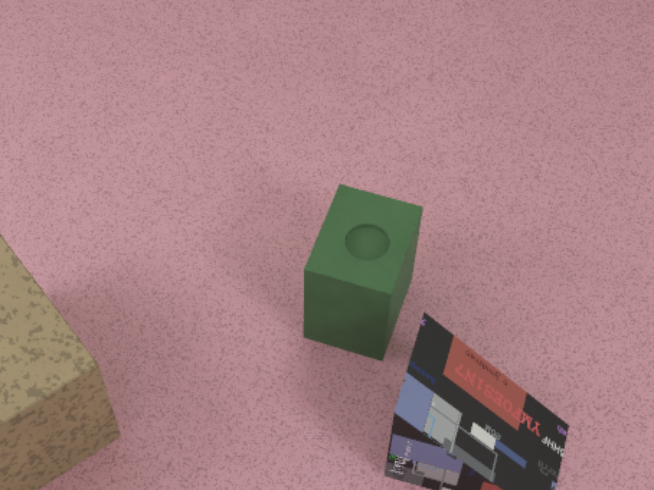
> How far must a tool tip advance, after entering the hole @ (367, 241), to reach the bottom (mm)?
4
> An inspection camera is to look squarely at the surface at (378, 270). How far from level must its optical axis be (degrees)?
90
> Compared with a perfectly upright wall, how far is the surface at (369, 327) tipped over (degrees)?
0
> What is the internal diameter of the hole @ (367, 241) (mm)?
25
